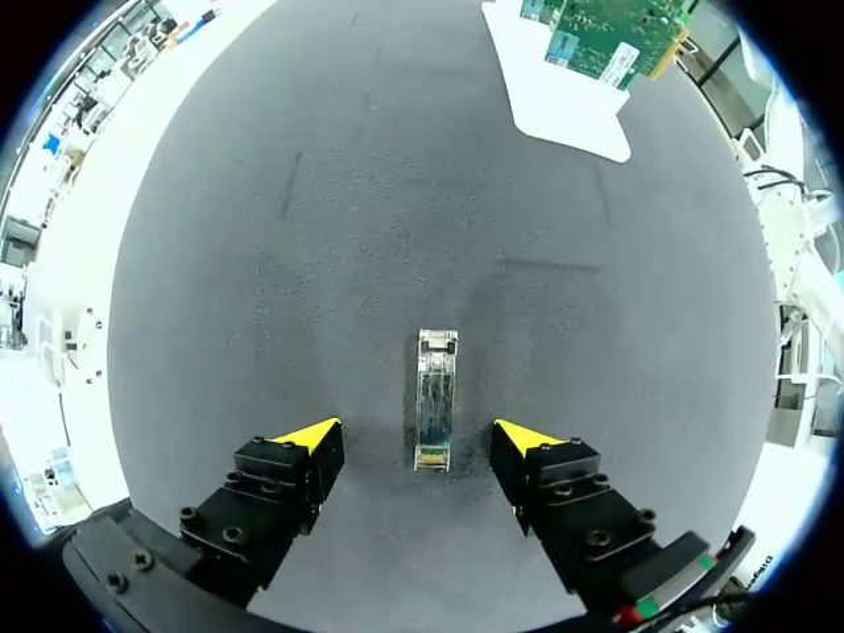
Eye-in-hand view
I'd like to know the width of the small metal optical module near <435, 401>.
About 1.4 cm.
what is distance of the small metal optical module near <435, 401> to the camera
Roughly 10.6 cm.
